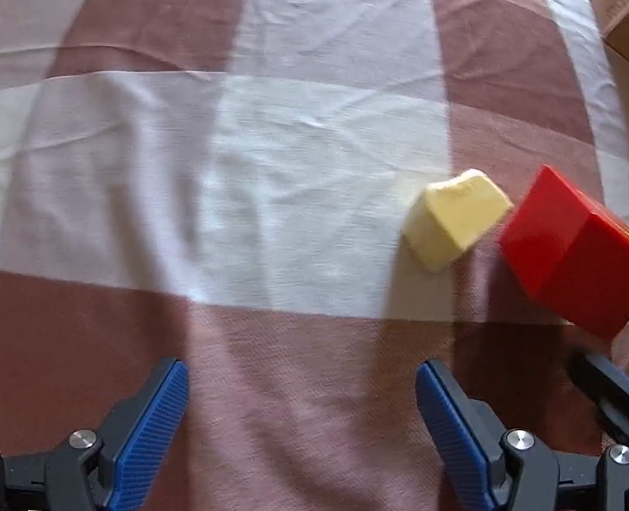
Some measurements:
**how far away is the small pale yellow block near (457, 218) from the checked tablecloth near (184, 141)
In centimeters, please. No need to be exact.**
11

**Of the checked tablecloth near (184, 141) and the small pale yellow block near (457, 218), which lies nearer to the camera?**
small pale yellow block

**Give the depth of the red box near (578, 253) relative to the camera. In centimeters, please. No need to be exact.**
10

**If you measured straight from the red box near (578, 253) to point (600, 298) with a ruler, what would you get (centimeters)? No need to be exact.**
2

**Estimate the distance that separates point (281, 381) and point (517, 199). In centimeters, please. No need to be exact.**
13

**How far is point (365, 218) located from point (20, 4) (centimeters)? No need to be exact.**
27

